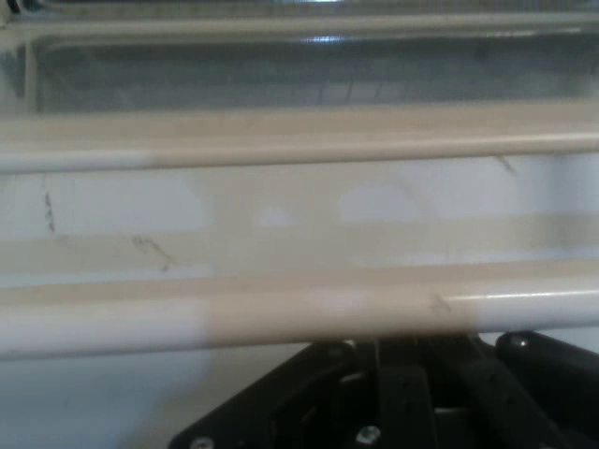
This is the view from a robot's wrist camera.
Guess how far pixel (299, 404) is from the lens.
11.9 centimeters.
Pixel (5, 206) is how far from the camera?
31.9 centimeters.
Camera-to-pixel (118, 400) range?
27.3 centimeters.
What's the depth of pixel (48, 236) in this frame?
31.3 centimeters.
